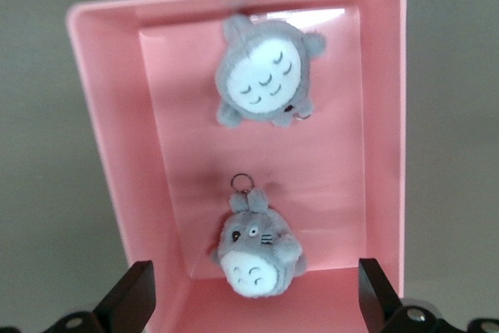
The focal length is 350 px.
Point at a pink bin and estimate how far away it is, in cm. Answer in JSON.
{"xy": [329, 171], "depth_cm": 38.1}
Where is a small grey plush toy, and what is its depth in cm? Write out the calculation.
Position in the image: (262, 75)
Edge pixels: (261, 120), (276, 21)
Apparent size = √((276 − 261)² + (120 − 21)²) = 100 px
Actual size ≈ 8.6 cm
Depth = focal length × actual size / apparent size = 350 × 8.6 / 100 = 30.1 cm
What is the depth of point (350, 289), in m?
0.39
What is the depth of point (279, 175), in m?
0.38
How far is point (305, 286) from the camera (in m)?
0.40
